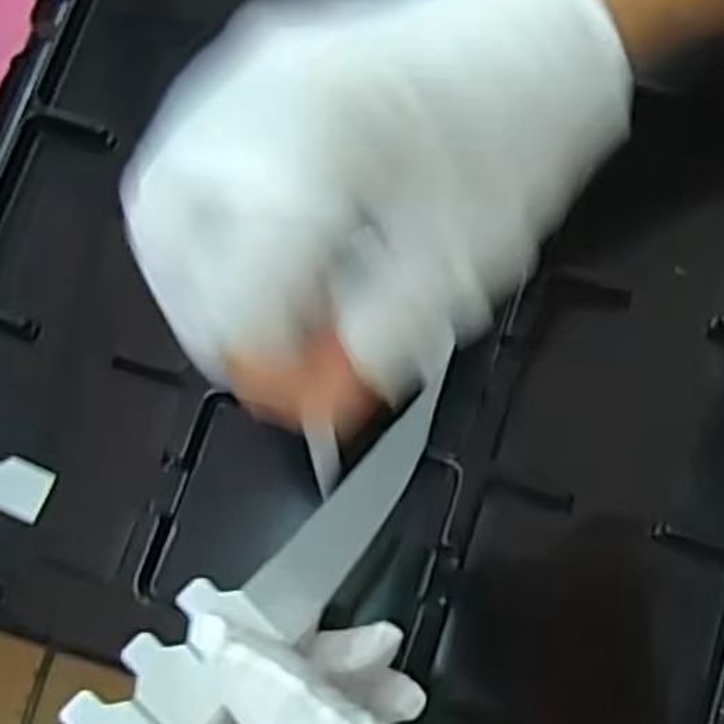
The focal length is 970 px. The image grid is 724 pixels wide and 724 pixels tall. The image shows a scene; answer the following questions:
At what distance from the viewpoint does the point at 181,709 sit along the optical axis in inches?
9.44

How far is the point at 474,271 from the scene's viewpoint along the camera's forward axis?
0.739 ft

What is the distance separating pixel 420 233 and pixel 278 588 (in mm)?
108

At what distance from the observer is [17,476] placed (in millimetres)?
357

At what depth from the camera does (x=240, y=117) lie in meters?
0.207

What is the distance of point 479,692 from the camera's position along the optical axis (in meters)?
0.577

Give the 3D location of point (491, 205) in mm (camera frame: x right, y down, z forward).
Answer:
(30, -35, 222)

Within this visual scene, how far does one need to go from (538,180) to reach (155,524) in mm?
195

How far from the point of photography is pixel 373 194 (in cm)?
20.6

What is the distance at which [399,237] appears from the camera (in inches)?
8.39

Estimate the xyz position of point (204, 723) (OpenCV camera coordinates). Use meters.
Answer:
(-0.040, 0.093, 0.241)

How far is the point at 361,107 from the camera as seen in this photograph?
20.1 centimetres

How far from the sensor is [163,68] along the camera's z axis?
1.373 feet

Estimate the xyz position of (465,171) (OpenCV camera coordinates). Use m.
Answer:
(0.023, -0.041, 0.214)
